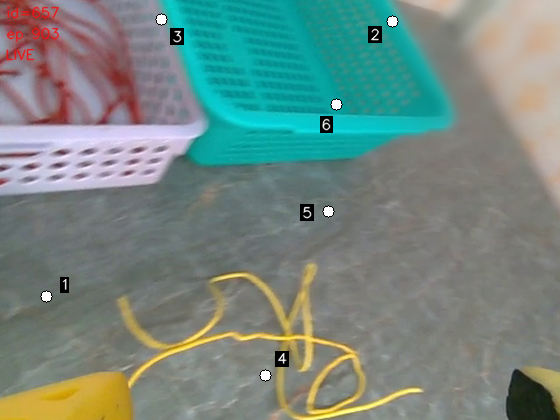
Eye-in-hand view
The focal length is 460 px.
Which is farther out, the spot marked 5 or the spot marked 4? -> The spot marked 5 is the farther one.
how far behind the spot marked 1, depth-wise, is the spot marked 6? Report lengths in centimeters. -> 22.5 cm more distance.
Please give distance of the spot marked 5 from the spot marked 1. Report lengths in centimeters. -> Estimated: 24.3 cm.
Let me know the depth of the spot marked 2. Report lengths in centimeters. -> Its depth is about 45.5 cm.
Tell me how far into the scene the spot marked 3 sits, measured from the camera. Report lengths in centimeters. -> Estimated at 32.4 cm.
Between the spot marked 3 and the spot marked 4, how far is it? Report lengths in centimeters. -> My estimate is 25.9 cm.
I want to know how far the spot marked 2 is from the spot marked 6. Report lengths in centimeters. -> 10.2 cm
